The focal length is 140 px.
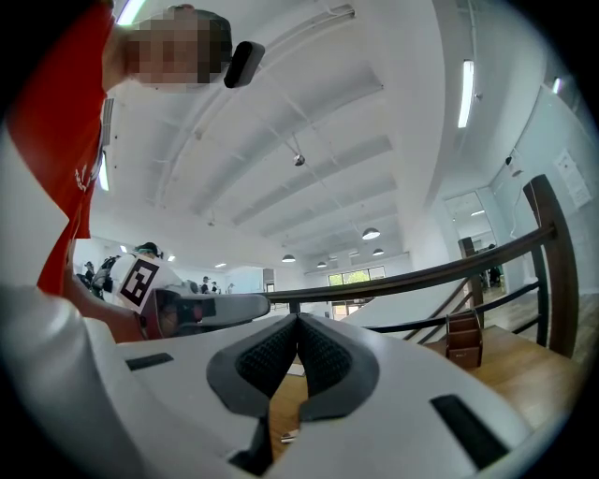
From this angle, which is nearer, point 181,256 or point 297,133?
point 297,133

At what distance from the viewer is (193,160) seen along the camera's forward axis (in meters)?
2.28

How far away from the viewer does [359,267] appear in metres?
6.33

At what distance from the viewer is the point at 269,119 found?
2.01 m

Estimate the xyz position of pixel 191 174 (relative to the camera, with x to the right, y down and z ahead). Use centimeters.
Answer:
(-249.4, -150.8, 259.1)

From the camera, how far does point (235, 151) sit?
2.43m

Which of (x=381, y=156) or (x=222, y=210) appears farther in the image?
(x=222, y=210)

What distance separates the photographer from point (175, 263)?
140.46 inches

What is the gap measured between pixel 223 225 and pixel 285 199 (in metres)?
2.55

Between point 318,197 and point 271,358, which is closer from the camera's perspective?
point 271,358

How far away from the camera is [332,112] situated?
193.9 cm

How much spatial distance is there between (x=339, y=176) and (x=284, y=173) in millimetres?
1439

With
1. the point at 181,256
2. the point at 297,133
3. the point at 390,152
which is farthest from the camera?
the point at 181,256

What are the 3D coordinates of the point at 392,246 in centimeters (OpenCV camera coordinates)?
(423.1, 28.5, 583.7)

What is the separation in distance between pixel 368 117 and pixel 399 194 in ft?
9.10

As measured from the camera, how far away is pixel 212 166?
2.61 m

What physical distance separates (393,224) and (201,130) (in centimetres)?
678.9

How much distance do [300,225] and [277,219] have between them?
0.94 m

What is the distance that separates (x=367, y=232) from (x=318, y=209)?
5.717ft

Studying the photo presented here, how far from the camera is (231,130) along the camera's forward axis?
2.01 m

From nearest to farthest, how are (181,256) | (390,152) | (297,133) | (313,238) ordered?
1. (297,133)
2. (390,152)
3. (181,256)
4. (313,238)

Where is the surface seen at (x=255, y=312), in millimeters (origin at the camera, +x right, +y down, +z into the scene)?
(-43, 69, 123)

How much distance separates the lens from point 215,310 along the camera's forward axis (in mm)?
116
